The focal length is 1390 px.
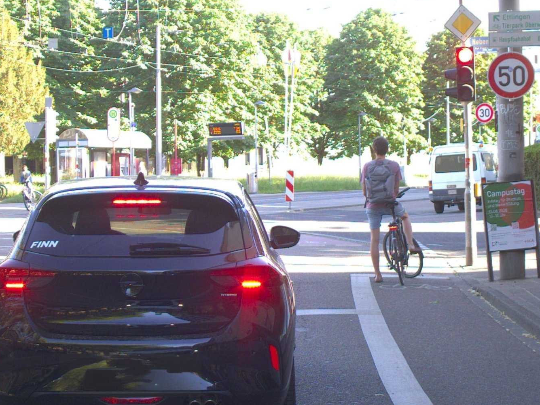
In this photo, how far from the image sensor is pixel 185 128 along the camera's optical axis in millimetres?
76008

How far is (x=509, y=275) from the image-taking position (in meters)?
19.4

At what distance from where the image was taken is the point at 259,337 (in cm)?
704

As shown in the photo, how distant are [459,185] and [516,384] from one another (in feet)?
116

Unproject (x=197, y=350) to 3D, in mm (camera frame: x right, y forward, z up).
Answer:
(-362, 6906, -735)

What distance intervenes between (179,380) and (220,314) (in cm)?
39

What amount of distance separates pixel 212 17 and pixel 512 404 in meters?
66.7

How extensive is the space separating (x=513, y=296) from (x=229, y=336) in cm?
863

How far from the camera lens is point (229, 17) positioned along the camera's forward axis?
246ft

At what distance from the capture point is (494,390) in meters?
9.47

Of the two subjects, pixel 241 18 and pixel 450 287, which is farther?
pixel 241 18

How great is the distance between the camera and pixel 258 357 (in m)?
7.02

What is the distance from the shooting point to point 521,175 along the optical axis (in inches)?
1533

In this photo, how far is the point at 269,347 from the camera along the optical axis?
6977mm

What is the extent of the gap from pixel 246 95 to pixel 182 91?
4072mm

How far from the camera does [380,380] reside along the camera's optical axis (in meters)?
9.88

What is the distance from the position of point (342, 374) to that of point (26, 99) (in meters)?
54.5

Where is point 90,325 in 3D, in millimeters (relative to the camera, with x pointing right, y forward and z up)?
(-906, 6991, -617)

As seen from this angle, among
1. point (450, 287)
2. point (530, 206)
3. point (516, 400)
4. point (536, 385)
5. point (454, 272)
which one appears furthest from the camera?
point (530, 206)

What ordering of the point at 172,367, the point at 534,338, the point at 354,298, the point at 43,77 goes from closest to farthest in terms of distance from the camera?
the point at 172,367, the point at 534,338, the point at 354,298, the point at 43,77

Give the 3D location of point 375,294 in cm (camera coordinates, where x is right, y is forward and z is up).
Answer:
(125, 1646, -108)

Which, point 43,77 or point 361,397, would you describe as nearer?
point 361,397

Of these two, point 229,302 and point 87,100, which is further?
point 87,100
